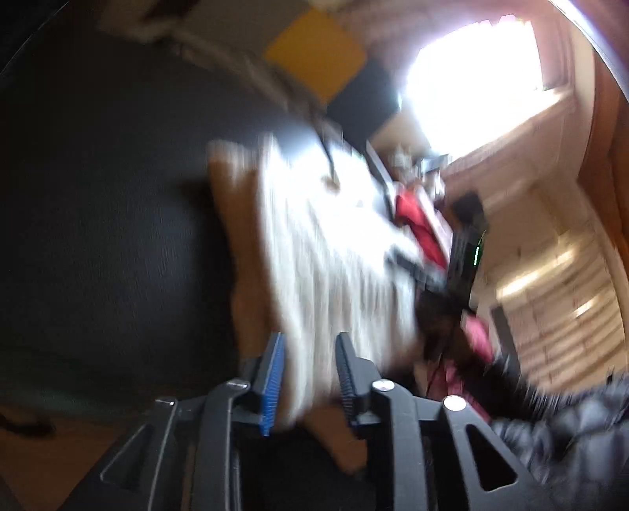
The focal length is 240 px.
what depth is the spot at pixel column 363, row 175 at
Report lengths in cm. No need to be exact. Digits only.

69

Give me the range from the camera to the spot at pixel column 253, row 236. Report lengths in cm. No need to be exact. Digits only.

18

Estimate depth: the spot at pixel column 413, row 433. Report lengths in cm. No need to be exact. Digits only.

5

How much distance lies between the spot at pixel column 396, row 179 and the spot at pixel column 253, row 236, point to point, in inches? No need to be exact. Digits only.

63

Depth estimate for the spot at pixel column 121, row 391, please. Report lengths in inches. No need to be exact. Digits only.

4

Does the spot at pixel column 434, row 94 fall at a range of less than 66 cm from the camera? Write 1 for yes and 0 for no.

0

